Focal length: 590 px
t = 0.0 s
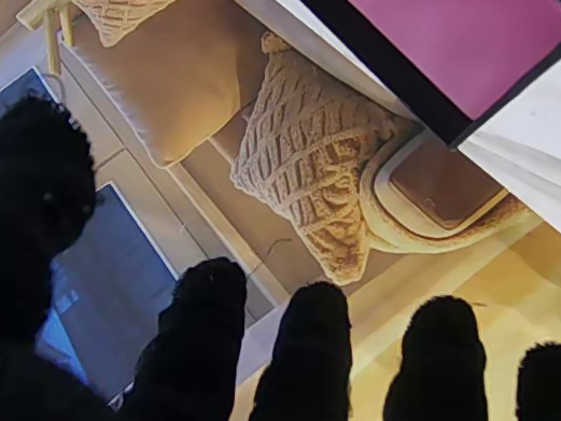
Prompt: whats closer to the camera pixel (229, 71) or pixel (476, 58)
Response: pixel (476, 58)

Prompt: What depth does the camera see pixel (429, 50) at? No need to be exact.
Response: about 9 in

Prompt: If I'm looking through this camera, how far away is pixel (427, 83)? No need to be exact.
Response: about 9 in

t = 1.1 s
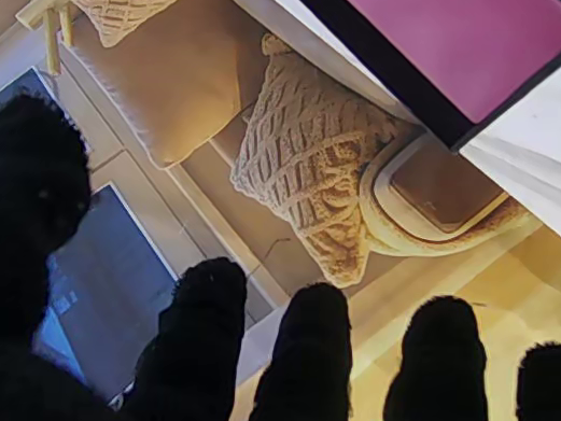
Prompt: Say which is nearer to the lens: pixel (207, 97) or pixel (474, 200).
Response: pixel (474, 200)

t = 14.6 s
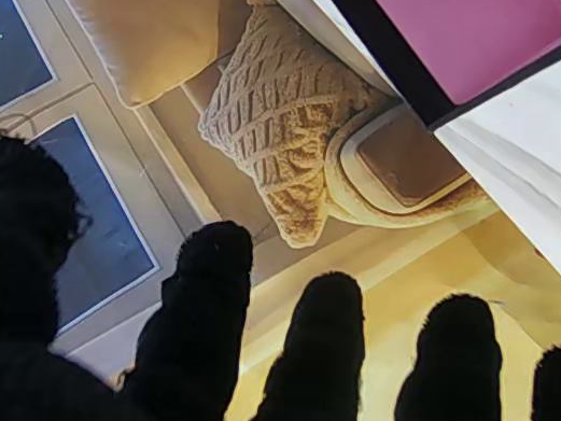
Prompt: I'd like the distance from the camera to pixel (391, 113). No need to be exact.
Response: about 24 in

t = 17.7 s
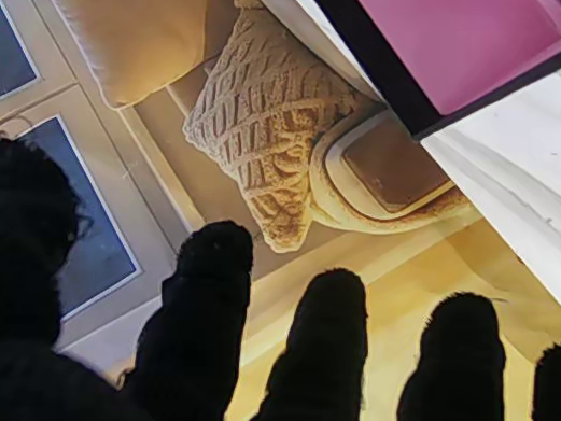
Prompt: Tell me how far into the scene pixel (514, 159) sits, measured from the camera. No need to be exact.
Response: about 14 in

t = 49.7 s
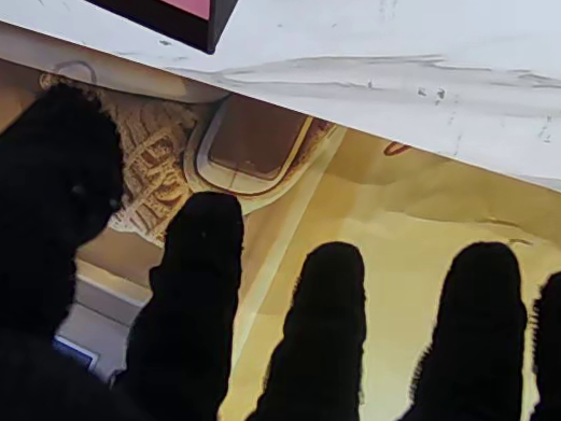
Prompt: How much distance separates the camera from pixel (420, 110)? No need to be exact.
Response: about 16 in

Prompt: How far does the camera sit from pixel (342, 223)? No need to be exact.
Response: about 22 in

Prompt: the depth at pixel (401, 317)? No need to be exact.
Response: about 20 in

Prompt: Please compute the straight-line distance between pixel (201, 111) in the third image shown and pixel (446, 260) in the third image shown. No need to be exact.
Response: about 12 in

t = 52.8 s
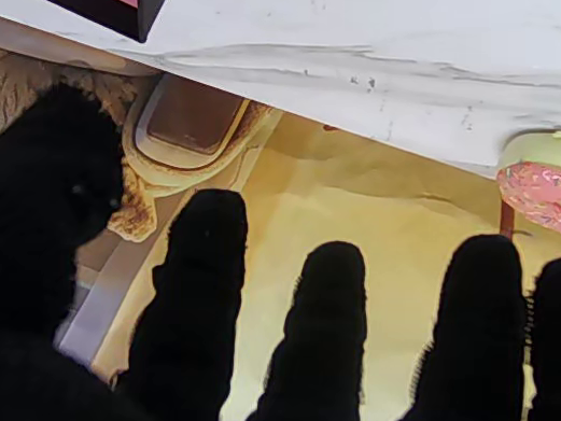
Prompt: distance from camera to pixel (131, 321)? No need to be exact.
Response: about 21 in

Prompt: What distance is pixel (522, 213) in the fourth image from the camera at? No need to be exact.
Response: about 15 in

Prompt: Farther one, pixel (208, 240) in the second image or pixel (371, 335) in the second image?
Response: pixel (208, 240) in the second image

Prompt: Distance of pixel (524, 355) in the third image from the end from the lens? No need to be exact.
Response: about 20 in

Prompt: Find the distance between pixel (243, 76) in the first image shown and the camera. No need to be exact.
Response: about 28 in

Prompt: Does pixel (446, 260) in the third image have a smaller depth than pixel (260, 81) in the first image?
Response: yes

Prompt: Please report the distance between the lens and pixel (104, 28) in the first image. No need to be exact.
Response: about 31 in

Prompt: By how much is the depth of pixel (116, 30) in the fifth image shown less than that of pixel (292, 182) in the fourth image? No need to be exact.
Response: 4 in

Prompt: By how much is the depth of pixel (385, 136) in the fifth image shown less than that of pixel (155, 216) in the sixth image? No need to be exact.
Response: 4 in

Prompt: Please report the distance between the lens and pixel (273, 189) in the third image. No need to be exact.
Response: about 23 in

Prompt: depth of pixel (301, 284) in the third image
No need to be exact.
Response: about 21 in

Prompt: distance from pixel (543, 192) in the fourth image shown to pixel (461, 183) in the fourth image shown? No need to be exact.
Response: about 4 in

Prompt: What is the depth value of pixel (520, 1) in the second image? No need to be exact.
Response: about 9 in

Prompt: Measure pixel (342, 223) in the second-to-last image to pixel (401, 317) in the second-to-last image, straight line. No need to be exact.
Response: about 4 in

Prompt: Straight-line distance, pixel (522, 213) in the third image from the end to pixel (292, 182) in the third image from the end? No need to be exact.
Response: about 9 in

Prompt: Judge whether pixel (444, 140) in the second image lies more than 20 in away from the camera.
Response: no

